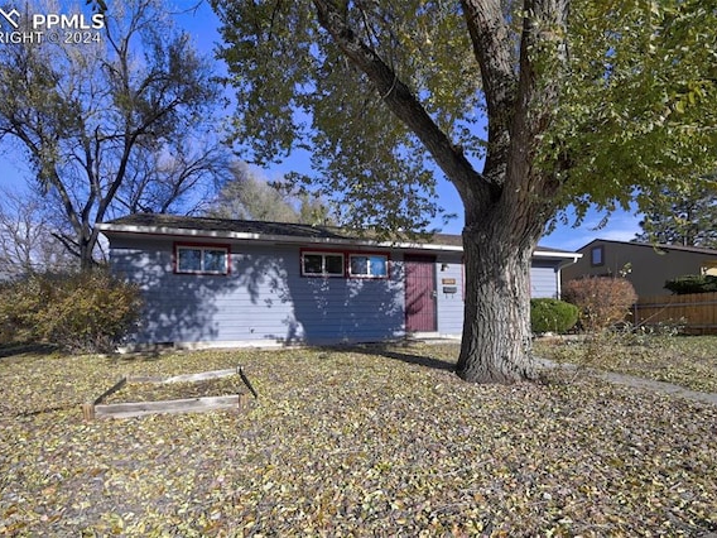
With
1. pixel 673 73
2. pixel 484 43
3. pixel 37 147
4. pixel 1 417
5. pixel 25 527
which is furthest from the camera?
pixel 37 147

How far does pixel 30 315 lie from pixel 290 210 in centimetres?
2055

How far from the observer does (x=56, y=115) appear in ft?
40.6

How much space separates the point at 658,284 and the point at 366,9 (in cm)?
1968

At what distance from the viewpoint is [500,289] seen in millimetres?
5640

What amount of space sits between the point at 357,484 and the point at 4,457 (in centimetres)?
279

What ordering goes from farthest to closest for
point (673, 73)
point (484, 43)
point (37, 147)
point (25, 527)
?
point (37, 147) > point (484, 43) > point (673, 73) > point (25, 527)

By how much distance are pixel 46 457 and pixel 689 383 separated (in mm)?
7586

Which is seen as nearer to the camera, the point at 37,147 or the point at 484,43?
the point at 484,43

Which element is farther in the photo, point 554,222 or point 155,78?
point 155,78

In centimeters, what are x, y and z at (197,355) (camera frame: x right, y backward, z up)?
(-318, -862, -171)

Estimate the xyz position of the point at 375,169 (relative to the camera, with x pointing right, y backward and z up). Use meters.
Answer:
(0.33, -8.64, 1.94)

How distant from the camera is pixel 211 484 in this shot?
10.2 feet

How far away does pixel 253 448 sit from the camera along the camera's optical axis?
3.66 meters

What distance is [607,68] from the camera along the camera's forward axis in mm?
4316

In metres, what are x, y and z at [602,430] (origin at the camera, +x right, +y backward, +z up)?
(2.24, -4.09, -1.48)

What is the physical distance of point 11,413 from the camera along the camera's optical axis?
4.49m

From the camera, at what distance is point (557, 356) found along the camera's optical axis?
6325mm

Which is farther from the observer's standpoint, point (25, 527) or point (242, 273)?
point (242, 273)

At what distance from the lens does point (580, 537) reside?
2467 mm

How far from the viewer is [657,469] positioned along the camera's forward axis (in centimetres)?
330

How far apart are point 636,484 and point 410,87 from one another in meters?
6.31

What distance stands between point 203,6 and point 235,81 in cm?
132
